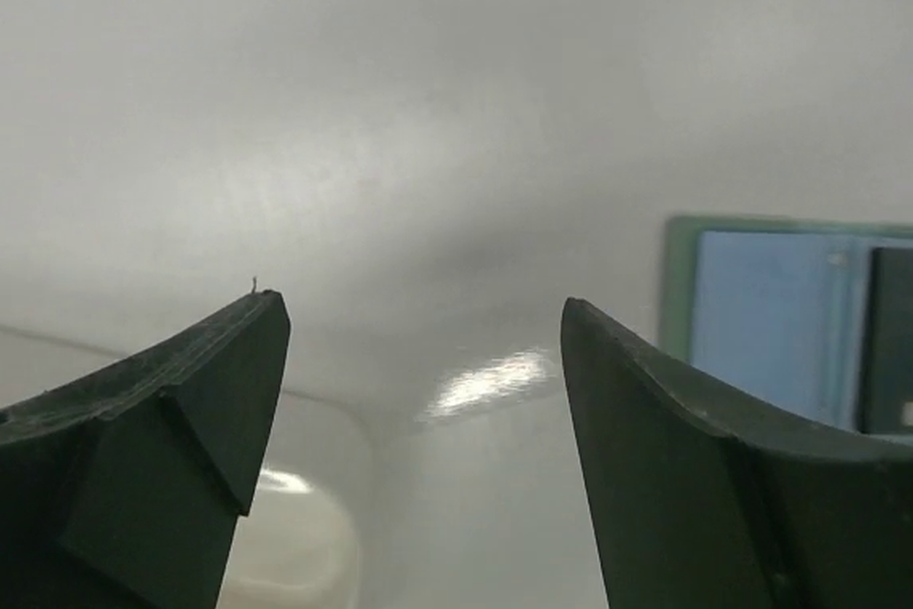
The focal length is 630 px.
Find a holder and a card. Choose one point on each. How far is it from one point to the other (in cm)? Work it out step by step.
Holder: pixel (771, 327), depth ~ 28.5 cm
Card: pixel (907, 335), depth ~ 28.3 cm
Difference across the image ~ 6.2 cm
Depth difference = 28.5 - 28.3 = 0.2 cm
Distance = sqrt(difference across the image**2 + depth difference**2) = sqrt(6.2**2 + 0.2**2) = 6.2 cm
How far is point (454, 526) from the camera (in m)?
0.295
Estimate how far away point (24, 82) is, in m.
0.285
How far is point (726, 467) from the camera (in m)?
0.065
